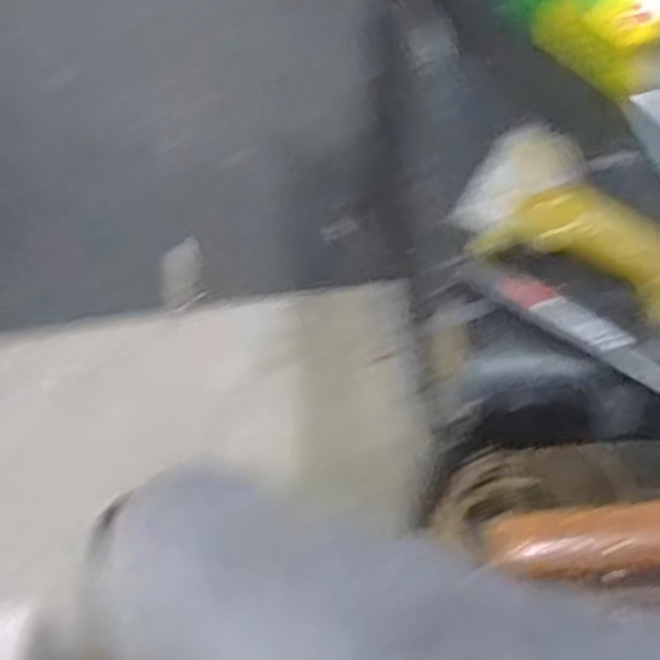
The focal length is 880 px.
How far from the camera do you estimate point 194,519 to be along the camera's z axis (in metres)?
0.50

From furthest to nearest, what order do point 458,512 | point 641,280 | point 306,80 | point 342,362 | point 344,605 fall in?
1. point 306,80
2. point 342,362
3. point 458,512
4. point 641,280
5. point 344,605

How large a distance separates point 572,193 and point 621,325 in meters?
0.10

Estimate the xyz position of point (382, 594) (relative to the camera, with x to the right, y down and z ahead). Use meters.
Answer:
(0.027, 0.136, 0.450)

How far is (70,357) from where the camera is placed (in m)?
1.05

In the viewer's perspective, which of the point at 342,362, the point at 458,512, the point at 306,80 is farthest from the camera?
the point at 306,80

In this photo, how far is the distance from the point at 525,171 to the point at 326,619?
33.5 cm

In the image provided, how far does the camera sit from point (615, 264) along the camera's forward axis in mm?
590

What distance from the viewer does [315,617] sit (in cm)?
46.5

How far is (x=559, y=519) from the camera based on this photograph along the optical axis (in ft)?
1.68

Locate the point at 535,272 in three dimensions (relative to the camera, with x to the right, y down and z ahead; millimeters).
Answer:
(141, -40, 600)

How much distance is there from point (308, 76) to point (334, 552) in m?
1.40

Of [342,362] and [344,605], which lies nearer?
[344,605]

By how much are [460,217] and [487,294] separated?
5.8 centimetres

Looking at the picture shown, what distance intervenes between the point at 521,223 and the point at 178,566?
1.024 ft

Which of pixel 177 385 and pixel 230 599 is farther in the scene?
pixel 177 385

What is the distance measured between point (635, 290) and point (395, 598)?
0.28m

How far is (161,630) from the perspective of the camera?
1.660 feet

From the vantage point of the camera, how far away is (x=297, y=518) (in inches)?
40.20

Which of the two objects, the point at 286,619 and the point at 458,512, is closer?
the point at 286,619

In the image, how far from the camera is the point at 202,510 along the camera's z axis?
505mm

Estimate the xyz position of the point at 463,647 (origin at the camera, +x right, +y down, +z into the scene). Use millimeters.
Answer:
(64, 152, 418)

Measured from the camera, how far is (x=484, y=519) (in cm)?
96.5
